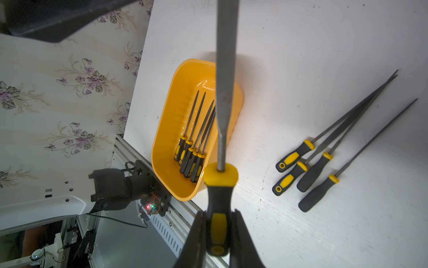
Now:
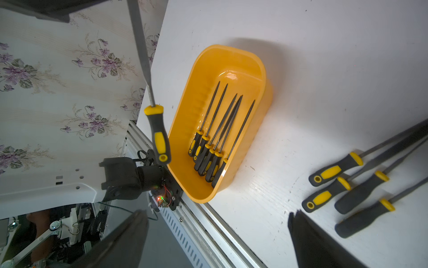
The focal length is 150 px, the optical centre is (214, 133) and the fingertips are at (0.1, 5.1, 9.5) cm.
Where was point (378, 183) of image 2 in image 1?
[326, 162]
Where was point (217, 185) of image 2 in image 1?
[198, 182]
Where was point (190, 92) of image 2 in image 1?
[172, 102]
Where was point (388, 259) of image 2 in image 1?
[339, 224]
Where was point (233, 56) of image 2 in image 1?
[209, 68]
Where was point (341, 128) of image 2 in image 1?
[297, 121]
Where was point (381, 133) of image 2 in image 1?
[324, 122]
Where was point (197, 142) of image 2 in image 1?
[181, 147]
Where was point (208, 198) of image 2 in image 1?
[191, 195]
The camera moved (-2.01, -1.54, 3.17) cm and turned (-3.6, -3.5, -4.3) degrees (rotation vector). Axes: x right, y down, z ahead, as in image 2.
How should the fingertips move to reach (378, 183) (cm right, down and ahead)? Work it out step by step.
Match in image 1: (326, 162)
Lens distortion: small
Corrected for the turn = (326, 162) rotated by (3.6, 3.5, 4.3) degrees = (337, 162)
Parallax in x = 337 - 378 = -41 px
Pixels from centre = 337 - 214 = 123 px
Depth = (focal length × move right - pixels from centre × move ahead) / parallax = (150 × (-2.01) - 123 × 3.17) / (-41) = (-301.5 - 389.91) / (-41) = -691.41 / (-41) = 16.9 cm
Right of the camera ≈ 18.5 cm
Down from the camera ≈ 5.3 cm
From the fingertips = (right, down, depth) - fingertips = (18.5, 5.3, 16.9) - (0.1, 5.1, 9.5) = (18.4, 0.2, 7.4) cm
Would closing now pinch that exact spot? no
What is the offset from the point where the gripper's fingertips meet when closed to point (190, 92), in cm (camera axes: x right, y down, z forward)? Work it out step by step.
Match in image 1: (172, 102)
Lens distortion: small
Corrected for the turn = (172, 102) rotated by (3.6, 3.5, 4.3) degrees = (184, 90)
Parallax in x = 184 - 190 = -6 px, too small to triangulate
Estimated depth ≈ 32.1 cm
Right of the camera ≈ -5.1 cm
Down from the camera ≈ -8.0 cm
From the fingertips = (right, down, depth) - fingertips = (-5.1, -8.0, 32.1) - (0.1, 5.1, 9.5) = (-5.2, -13.1, 22.6) cm
Would closing now pinch that exact spot? no
